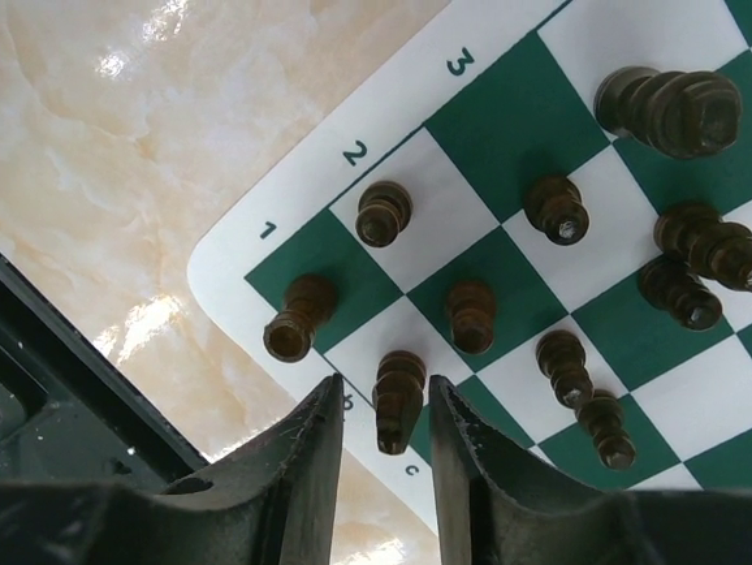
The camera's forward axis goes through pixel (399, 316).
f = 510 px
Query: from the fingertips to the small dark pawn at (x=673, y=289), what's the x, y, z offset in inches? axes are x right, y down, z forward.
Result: (3.1, -1.1, -0.4)
